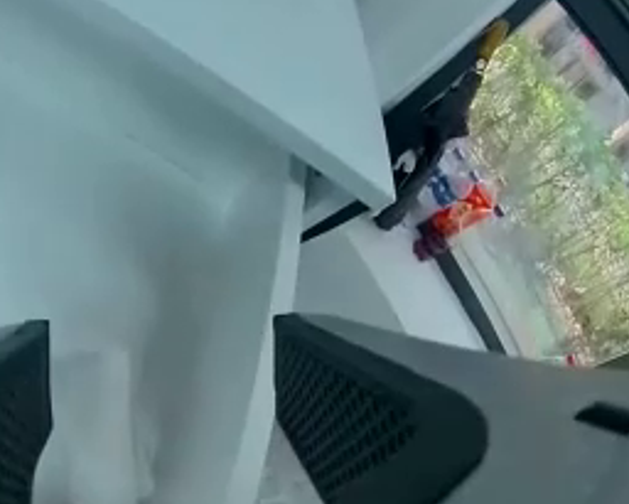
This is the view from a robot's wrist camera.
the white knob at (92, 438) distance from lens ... 7.6 in
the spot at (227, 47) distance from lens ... 7.2 in
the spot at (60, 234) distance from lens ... 7.9 in
